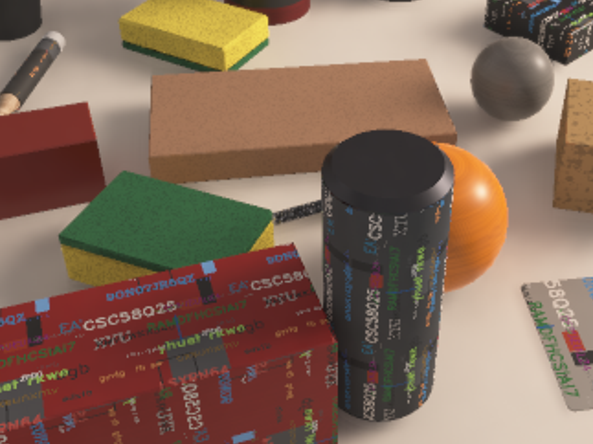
What's the depth of the block near column 4, row 166 in this frame? Round it.
Approx. 52 centimeters.
I'd like the distance from the camera to the ball near column 513, row 79. Round it.
Approx. 57 centimeters.
Would you say the surface at column 50, row 145 is behind the surface at column 347, row 173, depth-wise, from the camera's view? Write 1 for yes and 0 for no.
1
